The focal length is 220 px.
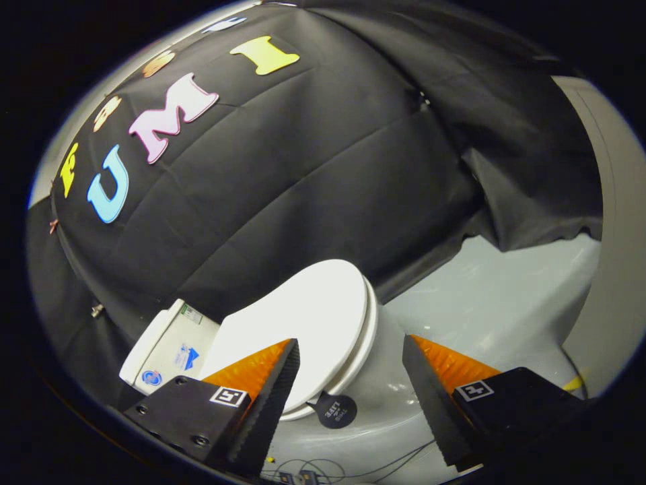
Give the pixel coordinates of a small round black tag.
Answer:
(332, 409)

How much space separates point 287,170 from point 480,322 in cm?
73.2

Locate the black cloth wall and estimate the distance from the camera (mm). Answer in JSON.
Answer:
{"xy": [290, 175], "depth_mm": 646}

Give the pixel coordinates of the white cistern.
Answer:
(165,347)

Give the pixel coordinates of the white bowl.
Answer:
(308, 314)

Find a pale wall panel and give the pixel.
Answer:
[626,222]

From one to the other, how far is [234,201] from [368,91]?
608 millimetres

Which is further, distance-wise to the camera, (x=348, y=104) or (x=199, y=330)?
(x=348, y=104)

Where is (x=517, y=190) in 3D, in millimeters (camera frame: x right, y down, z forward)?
(650, -216, 511)

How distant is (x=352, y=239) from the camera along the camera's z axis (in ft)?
2.393

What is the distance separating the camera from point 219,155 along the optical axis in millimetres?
602

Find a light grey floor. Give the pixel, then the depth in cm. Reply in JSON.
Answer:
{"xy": [492, 296], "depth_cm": 45.1}

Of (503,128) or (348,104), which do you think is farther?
(348,104)

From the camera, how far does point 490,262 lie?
0.550m

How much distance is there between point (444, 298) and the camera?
0.563 m

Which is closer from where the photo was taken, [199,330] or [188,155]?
[199,330]

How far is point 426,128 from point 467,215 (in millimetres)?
428

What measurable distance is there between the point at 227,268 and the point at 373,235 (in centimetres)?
52.3

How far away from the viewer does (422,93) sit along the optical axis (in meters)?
0.569

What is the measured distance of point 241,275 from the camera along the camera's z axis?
73.3 centimetres

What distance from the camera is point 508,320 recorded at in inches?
14.00

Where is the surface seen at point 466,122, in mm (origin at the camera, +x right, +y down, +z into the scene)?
(453, -466, 509)

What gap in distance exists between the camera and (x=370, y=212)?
2.315 feet
